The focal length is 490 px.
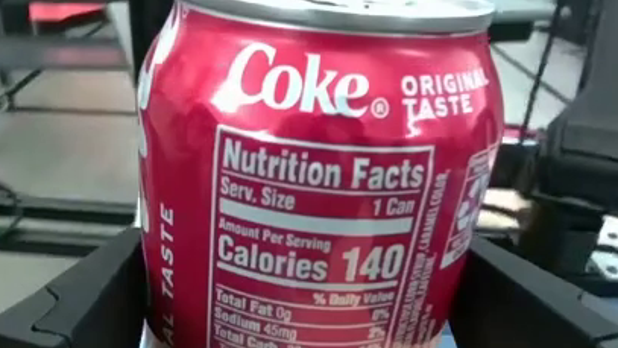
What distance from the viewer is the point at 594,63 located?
1.393 ft

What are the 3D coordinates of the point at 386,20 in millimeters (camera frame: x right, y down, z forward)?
(10, -21, 69)

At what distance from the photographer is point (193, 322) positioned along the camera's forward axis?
0.083m

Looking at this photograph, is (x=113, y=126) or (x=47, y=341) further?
(x=113, y=126)

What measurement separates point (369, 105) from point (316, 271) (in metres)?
0.026

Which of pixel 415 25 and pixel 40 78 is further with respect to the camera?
pixel 40 78

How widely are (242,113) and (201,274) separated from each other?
0.028 meters

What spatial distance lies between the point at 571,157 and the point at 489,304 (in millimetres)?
370

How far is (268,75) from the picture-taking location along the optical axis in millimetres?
68

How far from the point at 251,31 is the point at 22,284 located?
1877mm

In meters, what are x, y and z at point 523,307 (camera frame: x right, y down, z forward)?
(0.033, 0.021, 0.080)

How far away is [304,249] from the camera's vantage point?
0.244 feet

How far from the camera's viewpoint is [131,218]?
19.08 inches

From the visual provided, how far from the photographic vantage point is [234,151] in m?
0.070

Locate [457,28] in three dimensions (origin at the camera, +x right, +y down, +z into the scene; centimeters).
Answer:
(2.1, -2.1, 7.4)

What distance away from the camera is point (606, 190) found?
0.414 metres

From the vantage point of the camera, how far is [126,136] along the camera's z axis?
242.4 cm

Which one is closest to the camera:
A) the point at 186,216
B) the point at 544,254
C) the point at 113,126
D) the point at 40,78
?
the point at 186,216

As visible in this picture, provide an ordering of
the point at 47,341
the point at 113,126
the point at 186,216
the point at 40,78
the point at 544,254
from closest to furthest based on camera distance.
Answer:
1. the point at 47,341
2. the point at 186,216
3. the point at 544,254
4. the point at 113,126
5. the point at 40,78

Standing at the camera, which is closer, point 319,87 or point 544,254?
point 319,87

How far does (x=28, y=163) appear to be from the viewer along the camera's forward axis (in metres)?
2.107

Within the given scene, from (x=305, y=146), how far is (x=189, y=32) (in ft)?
0.085
